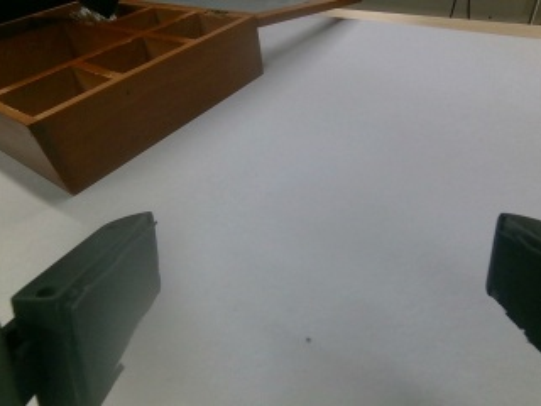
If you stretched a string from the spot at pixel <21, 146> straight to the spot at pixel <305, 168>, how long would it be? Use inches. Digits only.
7.1

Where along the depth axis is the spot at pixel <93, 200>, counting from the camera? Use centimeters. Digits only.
23.0

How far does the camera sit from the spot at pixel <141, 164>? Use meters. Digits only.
0.253

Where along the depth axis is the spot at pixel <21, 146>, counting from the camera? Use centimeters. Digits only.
23.9

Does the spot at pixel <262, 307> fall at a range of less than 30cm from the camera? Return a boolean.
true

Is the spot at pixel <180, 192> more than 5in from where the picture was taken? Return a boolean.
true

